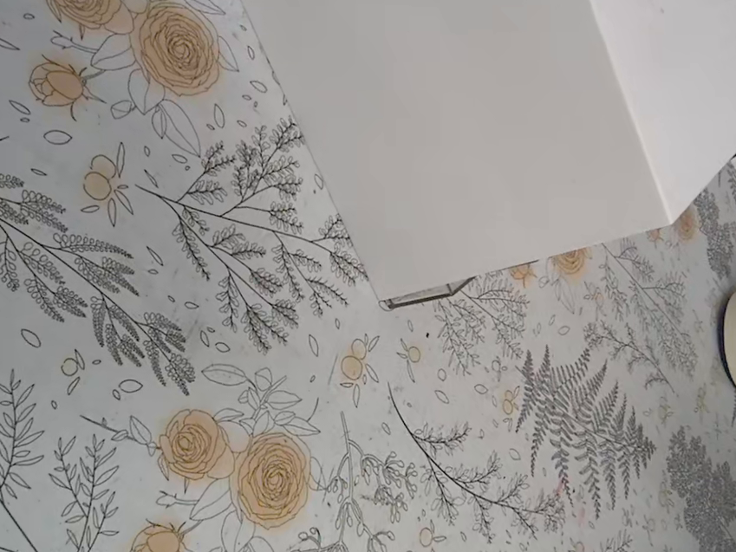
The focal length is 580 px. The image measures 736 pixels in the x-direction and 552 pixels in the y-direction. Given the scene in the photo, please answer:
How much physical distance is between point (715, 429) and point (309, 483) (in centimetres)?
39.7

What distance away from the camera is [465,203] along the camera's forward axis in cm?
24.4

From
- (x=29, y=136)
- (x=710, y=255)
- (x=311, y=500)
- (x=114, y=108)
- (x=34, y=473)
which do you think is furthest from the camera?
(x=710, y=255)

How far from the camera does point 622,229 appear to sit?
20.5 cm

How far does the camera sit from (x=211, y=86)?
265 millimetres

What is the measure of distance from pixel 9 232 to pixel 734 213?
60.5 centimetres

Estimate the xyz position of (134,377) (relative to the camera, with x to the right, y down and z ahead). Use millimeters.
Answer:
(-92, 38, 221)

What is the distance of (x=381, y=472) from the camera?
28.7 centimetres

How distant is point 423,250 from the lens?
0.269 meters

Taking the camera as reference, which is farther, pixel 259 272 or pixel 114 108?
pixel 259 272

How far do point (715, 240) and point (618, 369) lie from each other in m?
0.201

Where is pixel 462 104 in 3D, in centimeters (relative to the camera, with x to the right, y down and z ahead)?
(3.3, -5.8, 22.6)

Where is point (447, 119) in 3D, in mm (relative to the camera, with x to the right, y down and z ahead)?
(29, -54, 233)

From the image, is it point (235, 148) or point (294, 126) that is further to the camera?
point (294, 126)

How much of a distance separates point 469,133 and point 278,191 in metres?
0.094

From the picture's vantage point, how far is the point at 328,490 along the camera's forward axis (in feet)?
0.871

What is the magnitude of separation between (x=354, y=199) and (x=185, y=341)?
0.103m

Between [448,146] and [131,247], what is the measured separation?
0.429ft

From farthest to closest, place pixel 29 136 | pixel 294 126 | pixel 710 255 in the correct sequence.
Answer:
pixel 710 255, pixel 294 126, pixel 29 136

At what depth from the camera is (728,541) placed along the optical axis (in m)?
0.490

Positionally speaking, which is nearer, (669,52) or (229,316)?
(669,52)

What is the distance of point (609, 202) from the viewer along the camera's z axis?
0.669 feet

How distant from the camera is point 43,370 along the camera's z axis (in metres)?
0.201
